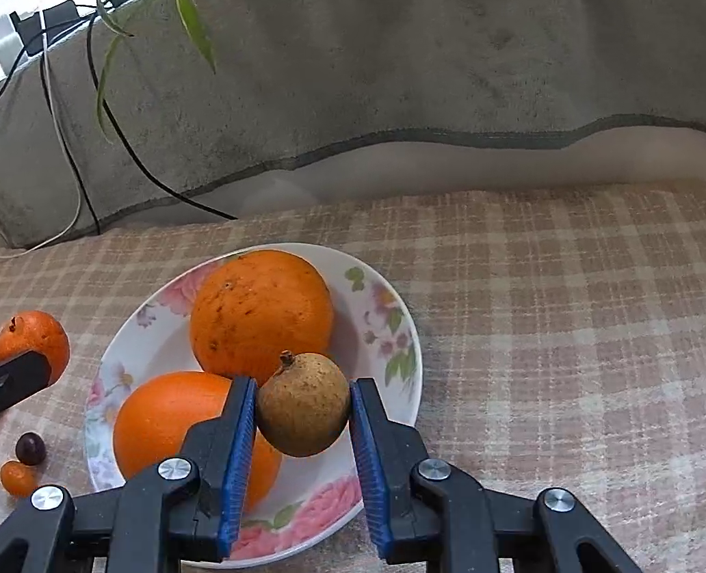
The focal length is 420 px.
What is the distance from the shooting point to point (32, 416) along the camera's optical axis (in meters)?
0.24

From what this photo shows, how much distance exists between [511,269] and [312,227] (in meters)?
0.14

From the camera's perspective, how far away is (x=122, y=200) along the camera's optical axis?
1.190 ft

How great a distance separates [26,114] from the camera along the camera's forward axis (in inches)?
11.22

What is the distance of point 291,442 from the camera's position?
0.11 metres

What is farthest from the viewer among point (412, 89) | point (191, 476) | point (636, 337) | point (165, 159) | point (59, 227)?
point (59, 227)

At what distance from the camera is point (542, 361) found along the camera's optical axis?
0.20m

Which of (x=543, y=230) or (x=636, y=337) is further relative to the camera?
(x=543, y=230)

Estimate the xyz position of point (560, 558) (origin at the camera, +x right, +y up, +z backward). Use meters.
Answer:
(0.038, -0.046, -0.055)

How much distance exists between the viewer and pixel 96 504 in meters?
0.06

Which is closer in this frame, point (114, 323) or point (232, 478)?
point (232, 478)

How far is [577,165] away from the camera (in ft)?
0.88

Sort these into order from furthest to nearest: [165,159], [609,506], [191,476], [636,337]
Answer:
[165,159] > [636,337] > [609,506] > [191,476]

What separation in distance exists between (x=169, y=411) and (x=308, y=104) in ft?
0.74

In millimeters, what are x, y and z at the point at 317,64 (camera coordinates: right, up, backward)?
(-20, 148, -252)

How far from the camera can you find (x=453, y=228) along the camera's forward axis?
10.72 inches

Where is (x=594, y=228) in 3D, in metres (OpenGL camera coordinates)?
(0.161, 0.037, -0.245)

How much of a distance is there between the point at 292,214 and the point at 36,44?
11.17 inches

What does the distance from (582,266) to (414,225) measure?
11.6 cm

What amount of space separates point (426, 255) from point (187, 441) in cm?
20.4

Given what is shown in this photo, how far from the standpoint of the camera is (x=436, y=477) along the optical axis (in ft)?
0.26

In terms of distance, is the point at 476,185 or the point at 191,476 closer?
the point at 191,476

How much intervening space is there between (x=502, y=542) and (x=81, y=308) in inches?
13.93
